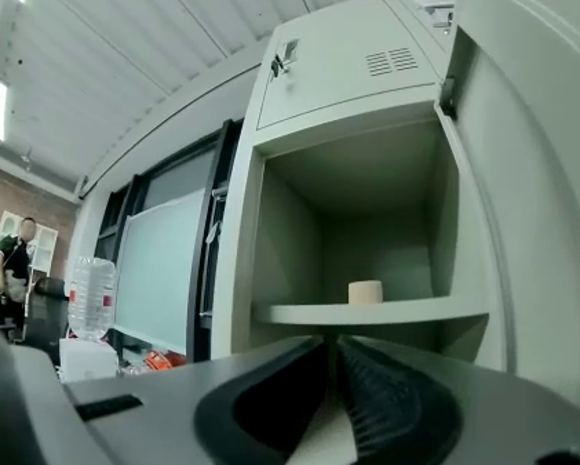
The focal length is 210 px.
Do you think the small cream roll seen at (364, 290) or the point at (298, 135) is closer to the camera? The small cream roll seen at (364, 290) is the nearer one.
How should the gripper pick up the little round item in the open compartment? Close gently around its sides and lift it straight up before pulling it out, so it doesn't get squashed or hit the cabinet.
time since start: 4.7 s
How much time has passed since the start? 4.7 s
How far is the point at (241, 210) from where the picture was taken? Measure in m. Somewhere near 0.253 m.
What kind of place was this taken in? An indoor room, possibly an office or workshop
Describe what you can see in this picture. A pale metal cabinet stands in a room, with an open compartment in the middle and a closed, vented door above it. Dark gripper fingers reach in from the bottom of the view. Off to the left are a dark-framed window, a large clear bottle and a person in dark clothing.
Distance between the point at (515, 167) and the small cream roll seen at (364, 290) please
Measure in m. About 0.189 m apart.
